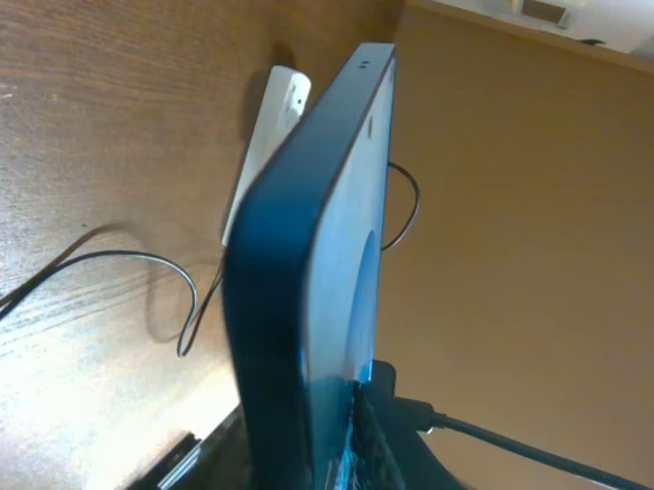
### Kindly provide the distance between the surface at (632, 304) and the surface at (194, 315).
roughly 26.9 in

### Has the surface at (75, 410) got more than 30 in of space between it and the camera? Return a boolean.
false

### Distance of the surface at (326, 150) from the lens?
roughly 2.5 in

### At what distance from the camera does the surface at (632, 304) appear?
roughly 28.0 in

### What is the direct line distance between the surface at (75, 410) and the surface at (402, 135)?
roughly 25.5 in

